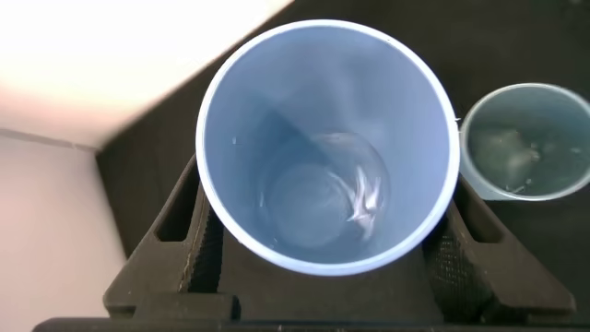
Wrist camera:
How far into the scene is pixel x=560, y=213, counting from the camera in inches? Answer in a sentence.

I'd estimate 9.7 in.

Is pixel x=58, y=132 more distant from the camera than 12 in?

Yes.

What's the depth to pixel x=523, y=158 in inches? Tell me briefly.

Approximately 9.7 in.

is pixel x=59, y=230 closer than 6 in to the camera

No.

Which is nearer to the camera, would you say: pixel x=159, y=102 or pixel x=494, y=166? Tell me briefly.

Should be pixel x=494, y=166.

